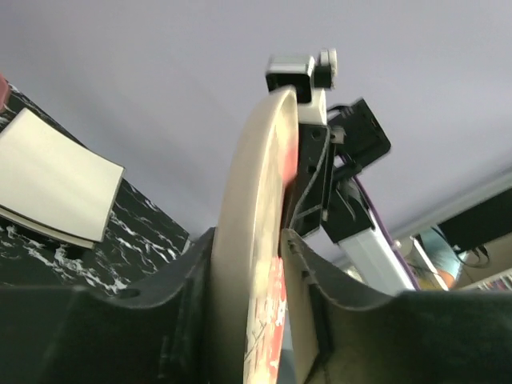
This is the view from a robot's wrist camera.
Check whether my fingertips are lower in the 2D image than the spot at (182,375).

no

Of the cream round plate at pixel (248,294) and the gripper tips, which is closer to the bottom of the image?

the cream round plate at pixel (248,294)

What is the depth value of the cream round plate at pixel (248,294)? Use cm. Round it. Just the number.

10

